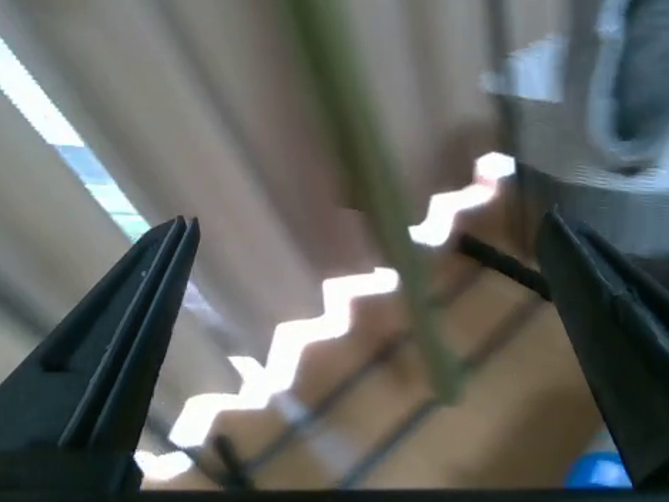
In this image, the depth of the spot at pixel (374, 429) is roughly 0.91 m.
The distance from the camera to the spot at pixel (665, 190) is 0.71 m.
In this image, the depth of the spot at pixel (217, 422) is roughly 1.02 m.
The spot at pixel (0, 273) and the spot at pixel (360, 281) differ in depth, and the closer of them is the spot at pixel (0, 273).
